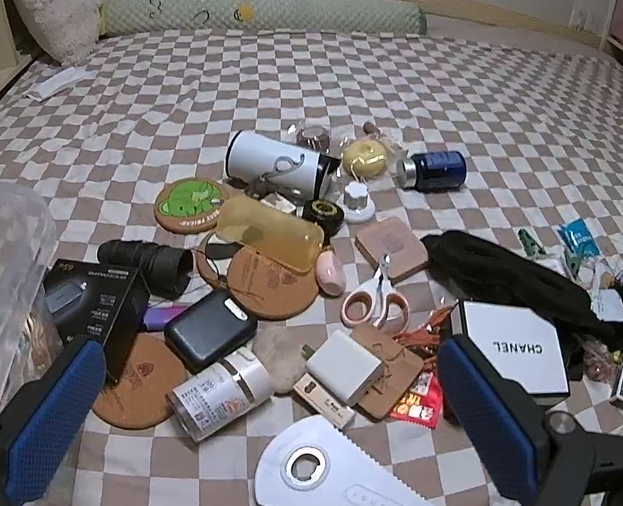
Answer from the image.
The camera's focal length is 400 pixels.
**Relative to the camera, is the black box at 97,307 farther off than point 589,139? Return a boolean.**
false

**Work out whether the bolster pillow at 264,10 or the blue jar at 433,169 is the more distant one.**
the bolster pillow

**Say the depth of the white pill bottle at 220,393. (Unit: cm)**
about 28.5 cm

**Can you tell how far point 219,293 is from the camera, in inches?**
about 14.7 in

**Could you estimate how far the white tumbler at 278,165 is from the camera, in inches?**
about 17.9 in

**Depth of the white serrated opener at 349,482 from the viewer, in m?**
about 0.268 m

